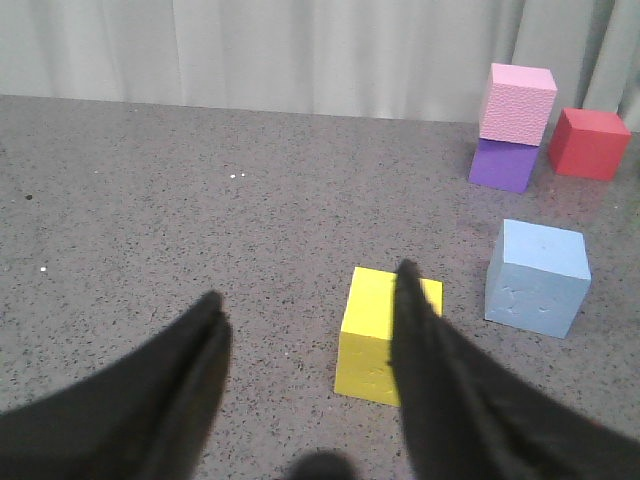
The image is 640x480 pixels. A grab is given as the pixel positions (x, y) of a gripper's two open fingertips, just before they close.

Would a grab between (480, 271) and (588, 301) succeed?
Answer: Yes

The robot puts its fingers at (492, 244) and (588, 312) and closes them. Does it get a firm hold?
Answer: Yes

